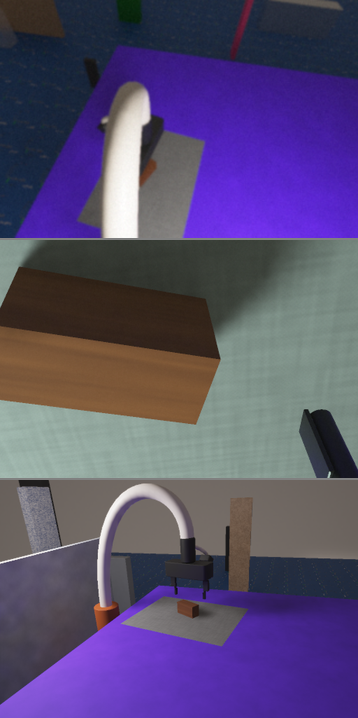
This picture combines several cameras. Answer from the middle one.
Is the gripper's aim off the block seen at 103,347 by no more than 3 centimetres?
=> yes
